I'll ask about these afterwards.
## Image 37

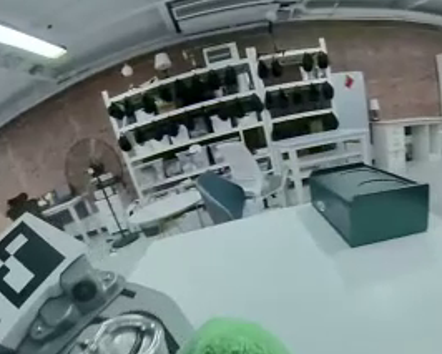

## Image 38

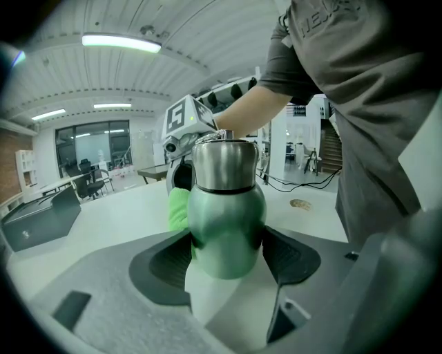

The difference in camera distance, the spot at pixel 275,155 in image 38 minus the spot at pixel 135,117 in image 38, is -1.9 meters.
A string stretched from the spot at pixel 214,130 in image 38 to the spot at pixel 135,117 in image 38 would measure 5.9 meters.
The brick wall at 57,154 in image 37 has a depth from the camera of 4.2 meters.
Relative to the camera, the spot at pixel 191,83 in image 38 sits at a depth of 2.3 meters.
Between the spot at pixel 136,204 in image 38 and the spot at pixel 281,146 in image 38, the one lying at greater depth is the spot at pixel 281,146 in image 38.
